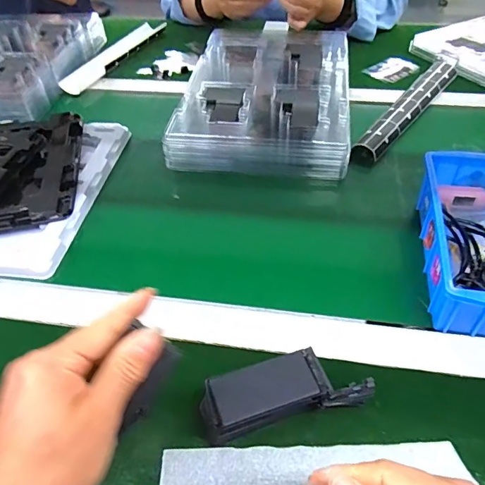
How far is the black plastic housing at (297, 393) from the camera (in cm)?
32.9
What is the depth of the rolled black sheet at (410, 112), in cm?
64.3
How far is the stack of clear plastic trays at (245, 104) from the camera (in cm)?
67.0
